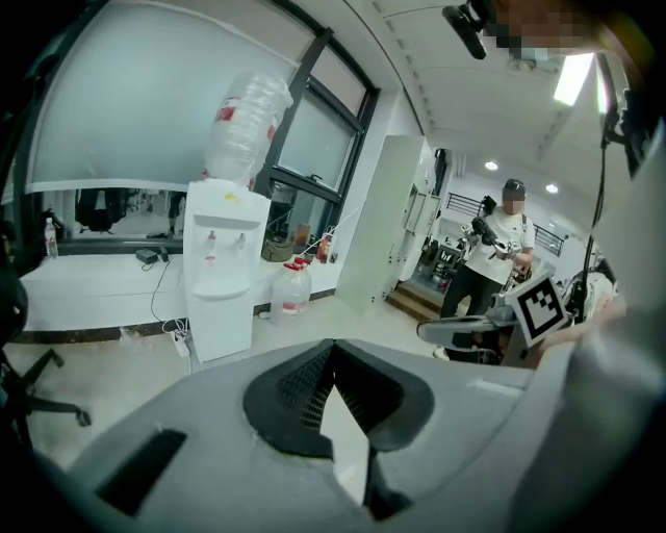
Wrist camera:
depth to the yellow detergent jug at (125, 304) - no yellow detergent jug in this image
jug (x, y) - (293, 289)
